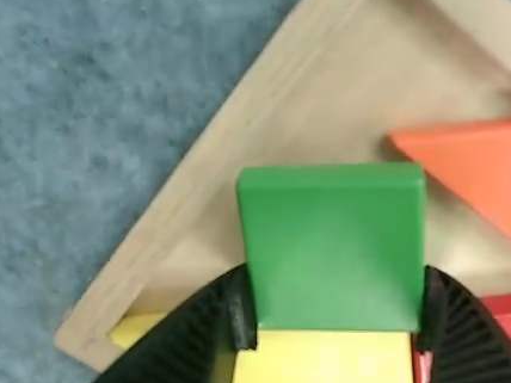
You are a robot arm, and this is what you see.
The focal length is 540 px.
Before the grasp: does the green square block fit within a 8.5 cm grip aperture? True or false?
true

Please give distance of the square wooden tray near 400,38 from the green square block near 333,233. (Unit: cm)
about 4.3 cm

